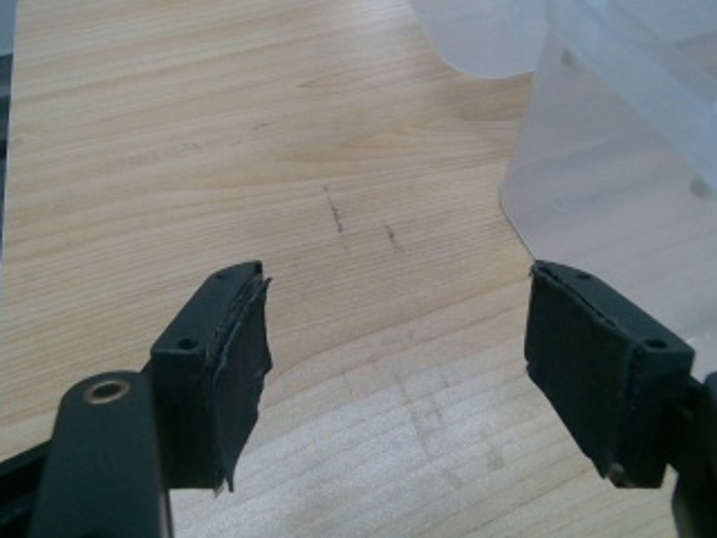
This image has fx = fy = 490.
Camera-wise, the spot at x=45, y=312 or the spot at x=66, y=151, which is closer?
The spot at x=45, y=312
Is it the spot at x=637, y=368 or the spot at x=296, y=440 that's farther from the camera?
The spot at x=296, y=440
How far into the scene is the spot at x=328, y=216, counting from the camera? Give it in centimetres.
Approximately 22.7 centimetres
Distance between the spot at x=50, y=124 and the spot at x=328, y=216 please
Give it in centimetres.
Approximately 16.9 centimetres
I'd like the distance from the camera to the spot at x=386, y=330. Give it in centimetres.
Approximately 19.5 centimetres
